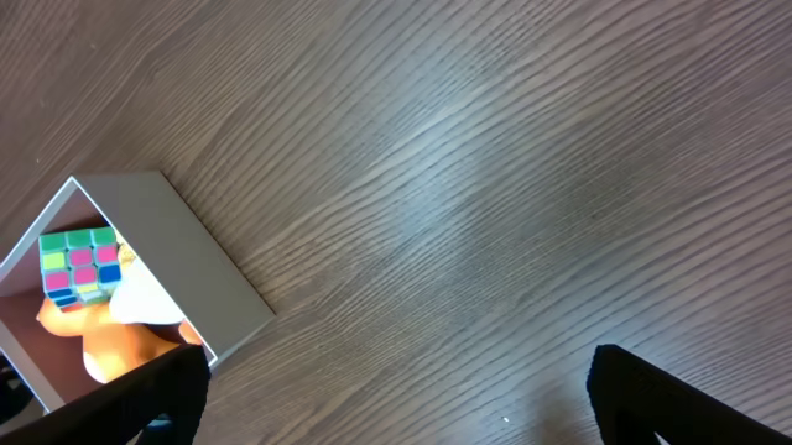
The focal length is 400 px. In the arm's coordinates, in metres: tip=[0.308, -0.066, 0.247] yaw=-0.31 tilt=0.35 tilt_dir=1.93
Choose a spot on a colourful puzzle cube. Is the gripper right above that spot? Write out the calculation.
Colourful puzzle cube: pixel (81, 270)
Spot straight below the gripper: (459, 216)
Gap right in the image ≈ -0.337 m
Gap up in the image ≈ -0.055 m
Image right, in the arm's axes = (cos(yaw), sin(yaw)) = (cos(-0.31), sin(-0.31)) = (0.952, -0.305)
Image up, in the arm's axes = (-sin(yaw), cos(yaw)) = (0.305, 0.952)
Move = gap right · image right + gap up · image up = -0.337 · (0.952, -0.305) + (-0.055) · (0.305, 0.952) = (-0.338, 0.050) m
Target = tip + move = (0.308, -0.066) + (-0.338, 0.050) = (-0.030, -0.016) m
Distance to move = √((-0.338)² + 0.050²) = 0.342 m
Lined up (within 0.02 m)? 0.342 ≥ 0.02, so no
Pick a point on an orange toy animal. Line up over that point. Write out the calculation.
Orange toy animal: pixel (121, 346)
Spot straight below the gripper: (459, 216)
Gap right in the image ≈ -0.304 m
Gap up in the image ≈ -0.128 m
Image right, in the arm's axes = (cos(yaw), sin(yaw)) = (cos(-0.31), sin(-0.31)) = (0.952, -0.305)
Image up, in the arm's axes = (-sin(yaw), cos(yaw)) = (0.305, 0.952)
Move = gap right · image right + gap up · image up = -0.304 · (0.952, -0.305) + (-0.128) · (0.305, 0.952) = (-0.328, -0.029) m
Target = tip + move = (0.308, -0.066) + (-0.328, -0.029) = (-0.020, -0.095) m
Distance to move = √((-0.328)² + (-0.029)²) = 0.329 m
Lined up before the move (within 0.02 m)? 0.329 ≥ 0.02, so no
